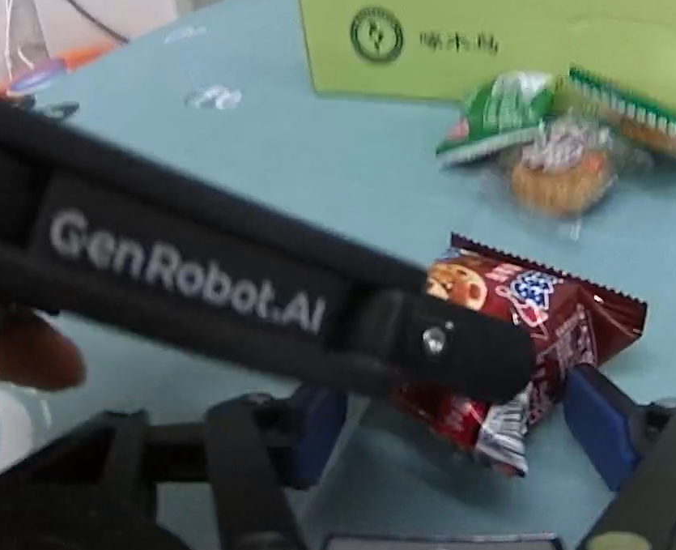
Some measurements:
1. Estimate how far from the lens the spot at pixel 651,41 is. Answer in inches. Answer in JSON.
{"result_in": 9.9}
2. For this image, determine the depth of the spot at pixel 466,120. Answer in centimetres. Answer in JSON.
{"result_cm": 26.8}
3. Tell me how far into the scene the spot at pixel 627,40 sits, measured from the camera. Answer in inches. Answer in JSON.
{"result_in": 10.1}
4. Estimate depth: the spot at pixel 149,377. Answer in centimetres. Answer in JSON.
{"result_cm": 20.8}
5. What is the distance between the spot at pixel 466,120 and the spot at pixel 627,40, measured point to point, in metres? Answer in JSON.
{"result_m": 0.094}
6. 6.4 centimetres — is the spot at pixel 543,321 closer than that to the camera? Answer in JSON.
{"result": false}
